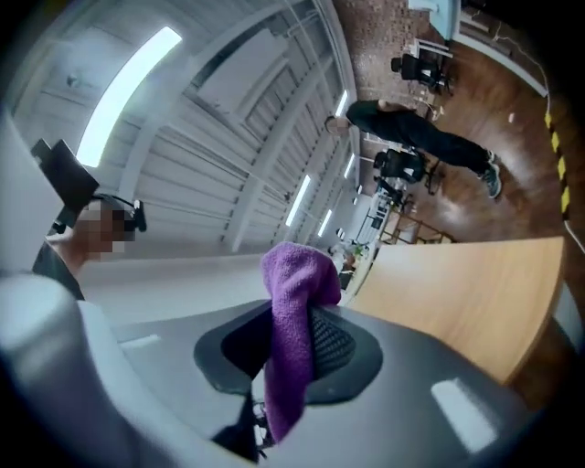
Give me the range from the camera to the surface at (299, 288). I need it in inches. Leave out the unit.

3.0

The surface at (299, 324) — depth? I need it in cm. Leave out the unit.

6.9

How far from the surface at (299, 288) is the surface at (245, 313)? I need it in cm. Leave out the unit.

3.2

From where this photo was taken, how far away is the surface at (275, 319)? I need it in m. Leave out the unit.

0.071

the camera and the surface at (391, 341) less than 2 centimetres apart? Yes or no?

No

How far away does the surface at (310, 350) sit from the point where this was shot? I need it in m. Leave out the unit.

0.066

